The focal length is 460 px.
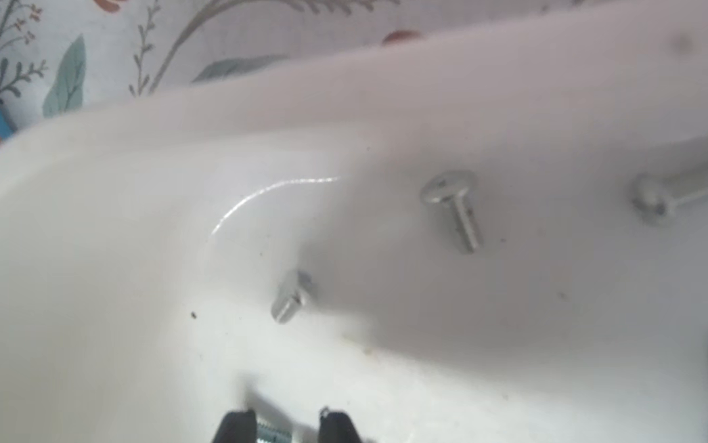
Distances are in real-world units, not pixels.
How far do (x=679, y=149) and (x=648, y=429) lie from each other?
5.3 centimetres

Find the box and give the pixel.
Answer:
[132,114]

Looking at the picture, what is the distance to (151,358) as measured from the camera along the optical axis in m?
0.119

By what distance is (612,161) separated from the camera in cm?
9.5

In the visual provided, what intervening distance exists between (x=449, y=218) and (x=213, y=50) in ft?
0.234

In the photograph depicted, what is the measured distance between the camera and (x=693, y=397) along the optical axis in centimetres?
10.3

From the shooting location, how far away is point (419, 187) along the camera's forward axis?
104mm

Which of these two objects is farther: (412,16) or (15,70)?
(15,70)

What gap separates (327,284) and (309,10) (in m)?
0.063

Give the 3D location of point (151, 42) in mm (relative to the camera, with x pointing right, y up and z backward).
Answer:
(-57, 47, -117)

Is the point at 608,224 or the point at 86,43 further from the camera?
the point at 86,43

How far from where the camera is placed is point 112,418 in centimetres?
10.6

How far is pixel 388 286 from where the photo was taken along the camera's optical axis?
0.112m

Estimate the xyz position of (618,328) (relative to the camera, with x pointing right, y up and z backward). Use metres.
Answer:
(0.052, -0.019, -0.103)

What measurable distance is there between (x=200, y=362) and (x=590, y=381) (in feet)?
0.312

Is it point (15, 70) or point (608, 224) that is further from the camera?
point (15, 70)

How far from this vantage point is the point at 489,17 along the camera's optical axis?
9.9cm

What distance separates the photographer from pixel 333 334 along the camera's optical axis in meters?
0.118
